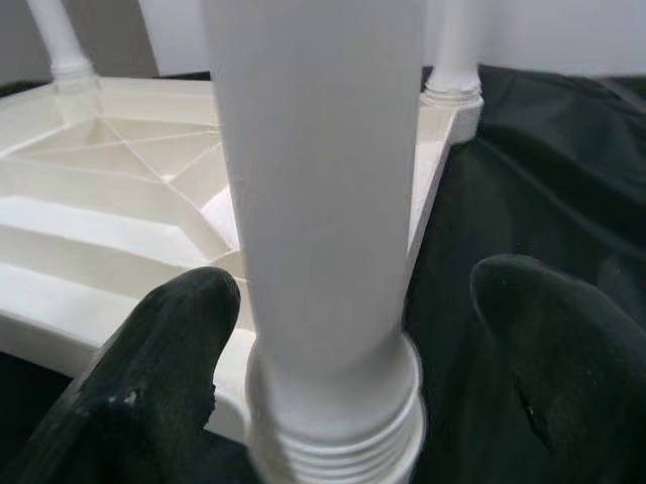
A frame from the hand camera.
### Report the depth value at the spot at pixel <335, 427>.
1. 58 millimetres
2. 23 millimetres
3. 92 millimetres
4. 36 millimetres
3

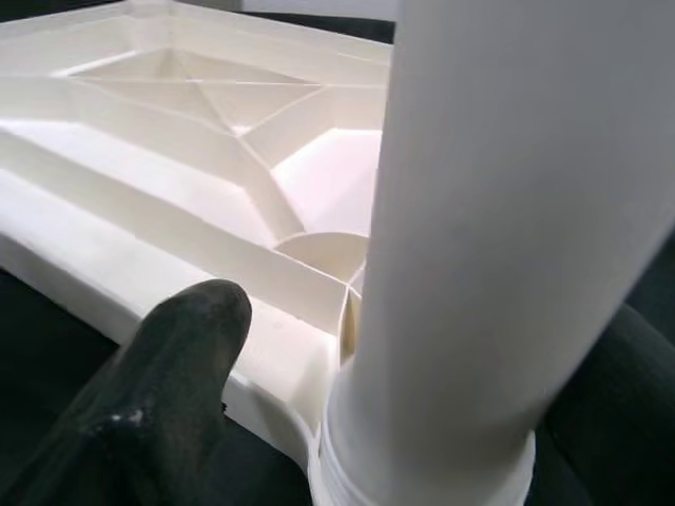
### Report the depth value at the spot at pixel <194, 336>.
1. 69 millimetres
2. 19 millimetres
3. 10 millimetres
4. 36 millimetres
1

